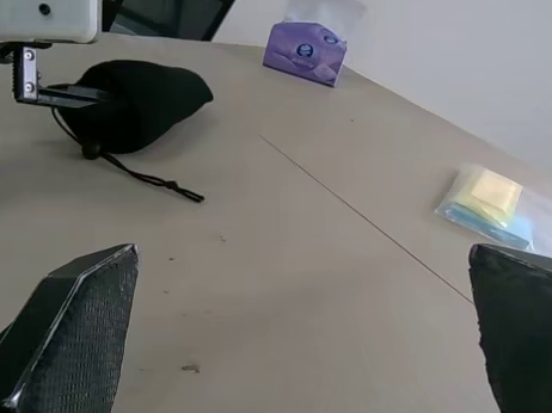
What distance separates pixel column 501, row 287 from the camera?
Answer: 89 mm.
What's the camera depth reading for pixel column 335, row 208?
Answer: 403 mm.
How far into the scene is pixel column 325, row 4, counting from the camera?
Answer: 708 mm.
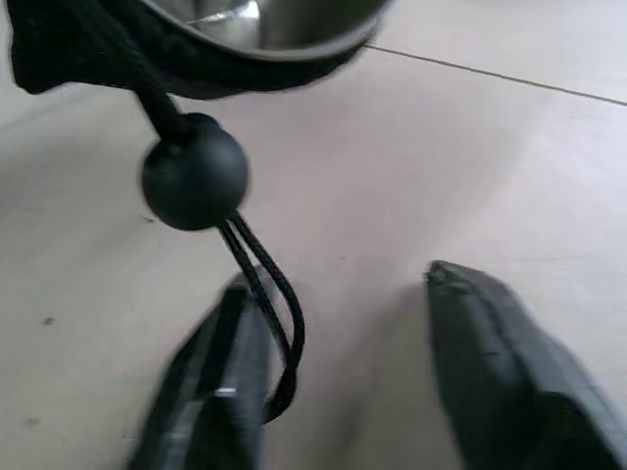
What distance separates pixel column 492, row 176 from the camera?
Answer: 129 mm.
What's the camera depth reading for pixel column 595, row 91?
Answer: 148 mm.
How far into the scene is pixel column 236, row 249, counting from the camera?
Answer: 86 mm.
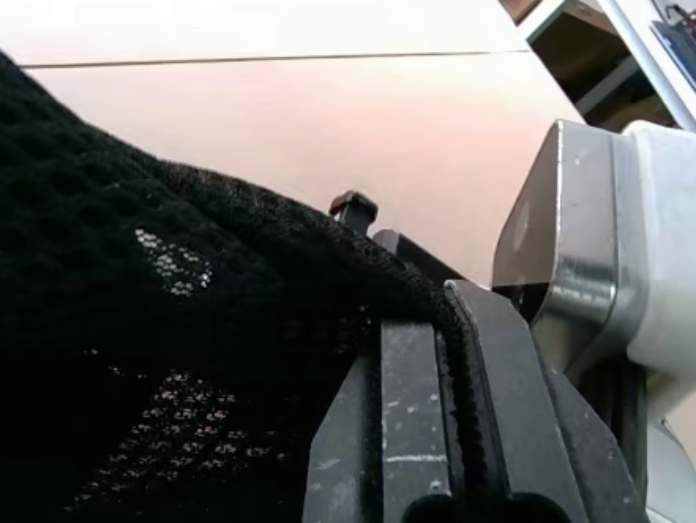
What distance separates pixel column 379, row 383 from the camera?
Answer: 67 mm.
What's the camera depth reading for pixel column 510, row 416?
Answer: 62 mm.
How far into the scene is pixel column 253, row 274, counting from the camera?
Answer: 75 mm.
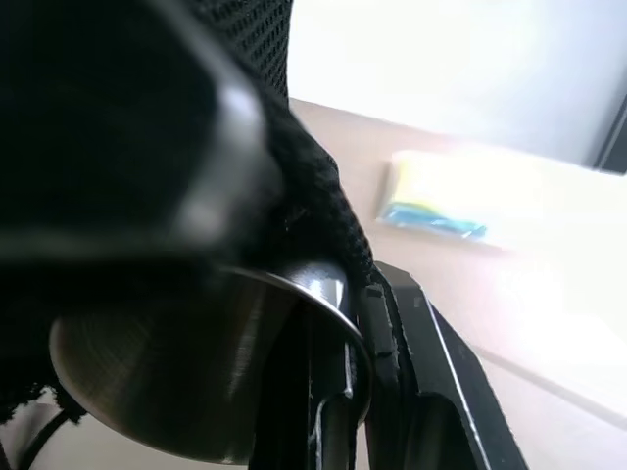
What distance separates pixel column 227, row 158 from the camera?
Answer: 66 mm.
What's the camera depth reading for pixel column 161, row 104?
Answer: 63 mm.
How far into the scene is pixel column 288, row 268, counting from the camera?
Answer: 64 mm.
